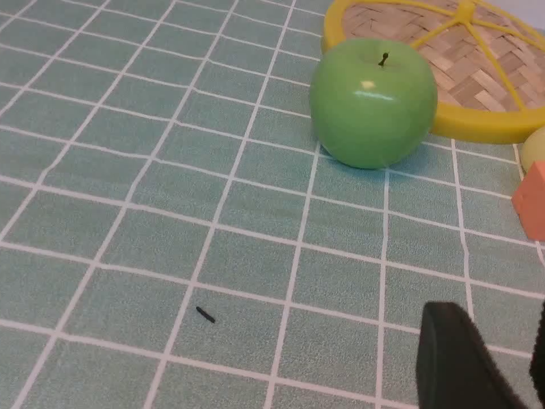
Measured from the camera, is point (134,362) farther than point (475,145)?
no
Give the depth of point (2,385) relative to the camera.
Somewhere near 20.9 centimeters.
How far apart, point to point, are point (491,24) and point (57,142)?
Somewhere around 34.6 centimeters.
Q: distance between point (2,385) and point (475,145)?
Straight line: 31.9 centimeters.
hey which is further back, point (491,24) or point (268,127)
point (491,24)
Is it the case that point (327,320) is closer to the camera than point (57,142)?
yes
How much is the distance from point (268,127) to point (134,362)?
Approximately 18.0 centimeters.
